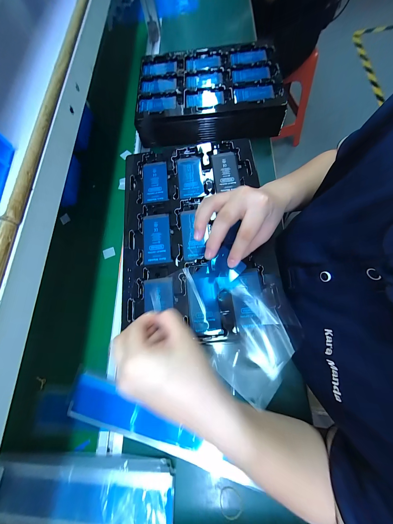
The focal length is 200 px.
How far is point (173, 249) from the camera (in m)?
0.302
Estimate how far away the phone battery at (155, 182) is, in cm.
35.5
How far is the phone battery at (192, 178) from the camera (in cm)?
35.3
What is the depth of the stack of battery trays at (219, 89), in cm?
50.0
